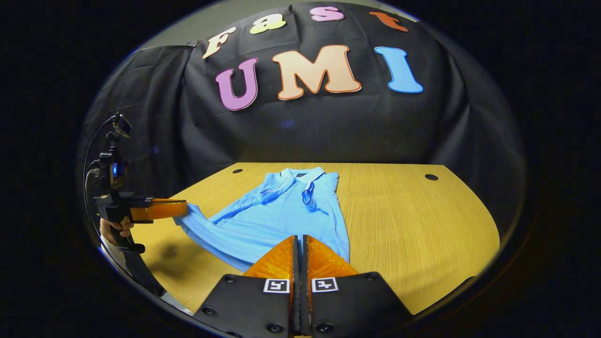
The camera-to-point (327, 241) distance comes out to 9.5 in.
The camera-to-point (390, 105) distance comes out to 18.5 in.
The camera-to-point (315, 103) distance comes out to 22.3 in.
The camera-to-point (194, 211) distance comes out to 8.1 in.
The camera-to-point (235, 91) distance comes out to 23.3 in.
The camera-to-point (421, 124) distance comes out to 17.8 in.
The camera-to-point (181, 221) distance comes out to 7.2 in.
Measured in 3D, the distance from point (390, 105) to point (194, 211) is 28.3 in.
